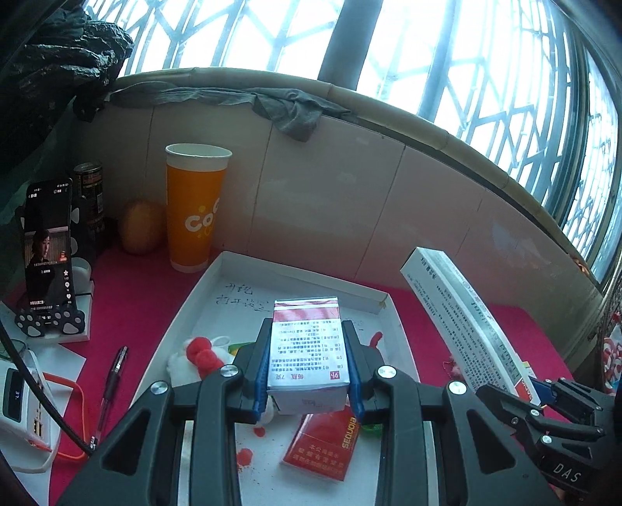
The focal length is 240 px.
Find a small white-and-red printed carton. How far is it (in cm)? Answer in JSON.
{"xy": [305, 346], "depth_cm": 9.6}
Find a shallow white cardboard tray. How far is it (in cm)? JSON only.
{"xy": [296, 272], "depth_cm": 32.9}
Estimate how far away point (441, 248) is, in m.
0.407
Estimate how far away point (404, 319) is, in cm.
36.6
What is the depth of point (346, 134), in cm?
30.1
